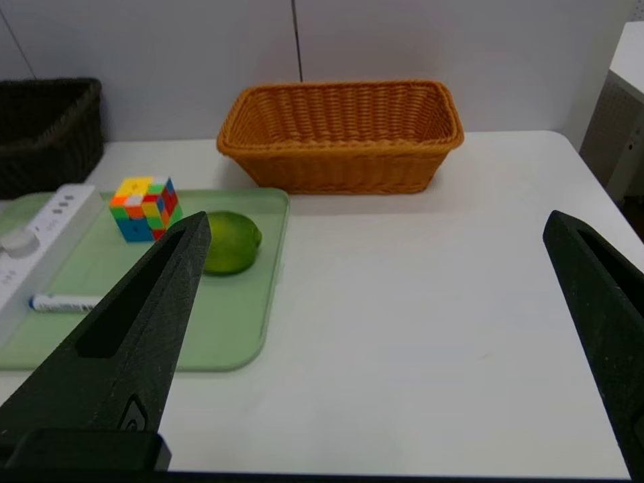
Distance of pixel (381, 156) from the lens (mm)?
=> 490
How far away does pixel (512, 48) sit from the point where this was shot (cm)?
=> 57.4
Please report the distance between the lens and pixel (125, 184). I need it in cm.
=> 51.0
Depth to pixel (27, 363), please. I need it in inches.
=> 15.8
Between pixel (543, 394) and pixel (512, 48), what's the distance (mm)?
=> 454
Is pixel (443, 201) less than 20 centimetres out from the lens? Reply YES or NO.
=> NO
